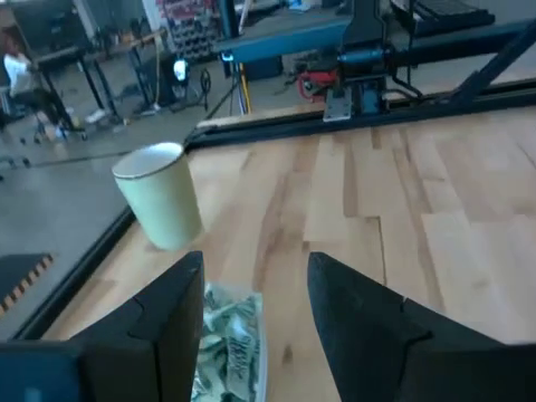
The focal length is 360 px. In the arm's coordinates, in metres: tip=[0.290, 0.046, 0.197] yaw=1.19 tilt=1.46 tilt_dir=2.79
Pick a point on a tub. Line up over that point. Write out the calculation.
Tub: at (243, 324)
Going straight down, the gripper lands: below the picture
Offset right in the picture ≈ -0.025 m
Offset up in the picture ≈ 0.116 m
Picture right, in the arm's axes = (cos(yaw), sin(yaw)) = (cos(1.19), sin(1.19)) = (0.372, 0.928)
Picture up, in the arm's axes = (-sin(yaw), cos(yaw)) = (-0.928, 0.372)
Move = offset right × picture right + offset up × picture up = -0.025 × (0.372, 0.928) + 0.116 × (-0.928, 0.372) = (-0.117, 0.020) m
Goal = tip + move = (0.290, 0.046) + (-0.117, 0.020) = (0.173, 0.066) m
Length of the move = √((-0.117)² + 0.020²) = 0.119 m
Lined up to begin with (within 0.02 m)? 0.119 ≥ 0.02, so no
